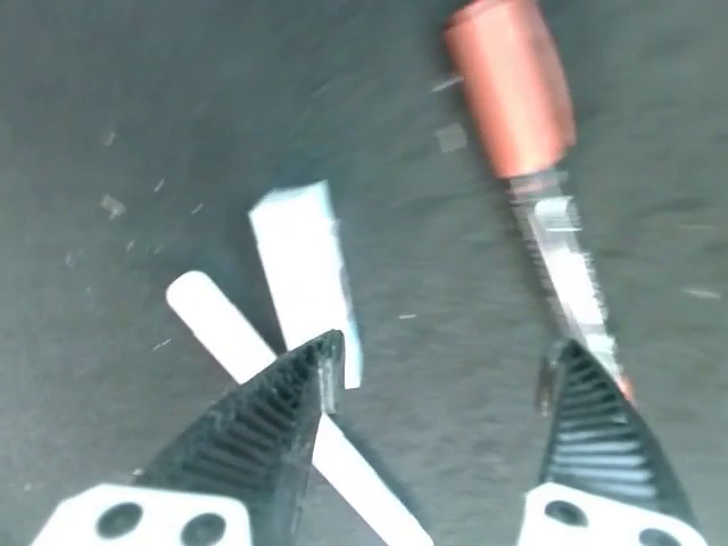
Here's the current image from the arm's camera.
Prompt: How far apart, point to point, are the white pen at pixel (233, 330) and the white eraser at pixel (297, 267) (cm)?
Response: I get 3.3 centimeters.

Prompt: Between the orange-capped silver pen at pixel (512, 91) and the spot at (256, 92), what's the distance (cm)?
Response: The distance is about 6.7 centimeters.

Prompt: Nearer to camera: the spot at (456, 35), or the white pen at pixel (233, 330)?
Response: The closer one is the spot at (456, 35).

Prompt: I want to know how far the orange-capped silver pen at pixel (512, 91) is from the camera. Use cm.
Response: Its depth is about 13.0 centimeters.

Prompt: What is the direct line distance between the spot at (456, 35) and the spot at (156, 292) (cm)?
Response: The distance is about 11.6 centimeters.

